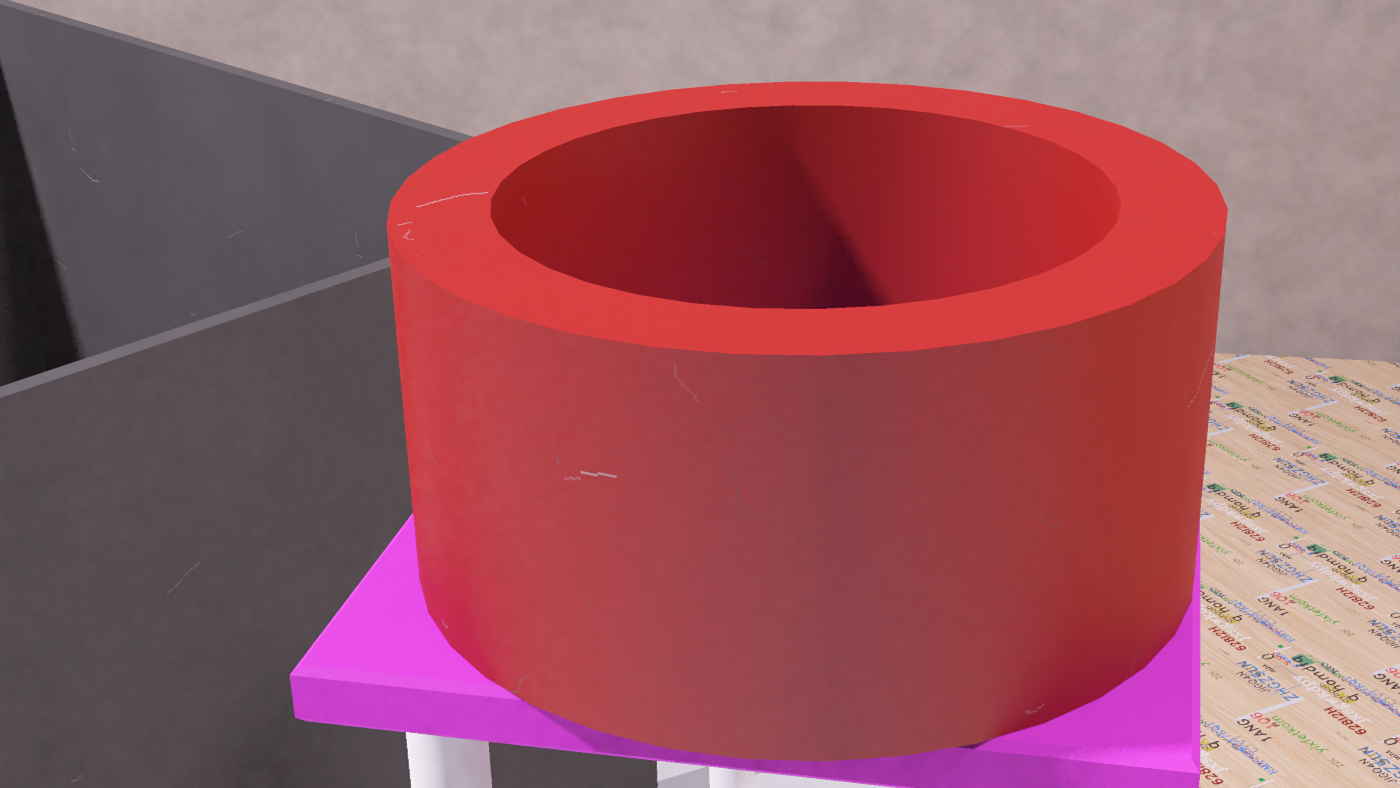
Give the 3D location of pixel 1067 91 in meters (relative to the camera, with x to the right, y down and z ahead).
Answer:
(0.528, -0.434, 2.875)

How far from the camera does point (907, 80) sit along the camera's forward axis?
2911 mm

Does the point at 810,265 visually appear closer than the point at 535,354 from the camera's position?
No

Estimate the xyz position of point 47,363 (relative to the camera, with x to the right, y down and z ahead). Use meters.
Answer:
(-0.301, -0.014, 0.923)

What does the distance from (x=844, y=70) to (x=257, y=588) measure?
8.064ft

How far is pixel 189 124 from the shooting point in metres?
0.768

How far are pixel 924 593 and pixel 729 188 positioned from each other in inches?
3.52

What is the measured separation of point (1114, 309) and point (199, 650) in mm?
380

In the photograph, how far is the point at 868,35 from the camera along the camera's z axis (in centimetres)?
289.4

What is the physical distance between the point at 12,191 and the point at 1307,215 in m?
2.324

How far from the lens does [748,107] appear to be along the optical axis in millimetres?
278

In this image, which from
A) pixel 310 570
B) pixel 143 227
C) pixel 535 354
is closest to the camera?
pixel 535 354

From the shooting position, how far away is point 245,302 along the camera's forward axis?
78.0cm

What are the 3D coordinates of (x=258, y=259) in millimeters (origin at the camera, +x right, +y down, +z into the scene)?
(-168, -51, 763)

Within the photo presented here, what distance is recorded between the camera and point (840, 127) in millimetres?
279

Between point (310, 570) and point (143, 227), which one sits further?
point (143, 227)

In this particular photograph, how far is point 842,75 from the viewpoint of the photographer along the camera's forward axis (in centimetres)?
292.5

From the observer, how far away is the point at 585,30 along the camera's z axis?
2.969 metres

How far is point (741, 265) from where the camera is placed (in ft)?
0.942

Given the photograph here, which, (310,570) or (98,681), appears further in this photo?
(310,570)

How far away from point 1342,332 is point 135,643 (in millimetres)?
2666

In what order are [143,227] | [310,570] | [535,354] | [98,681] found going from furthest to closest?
[143,227]
[310,570]
[98,681]
[535,354]

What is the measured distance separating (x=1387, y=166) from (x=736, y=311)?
281.7 cm
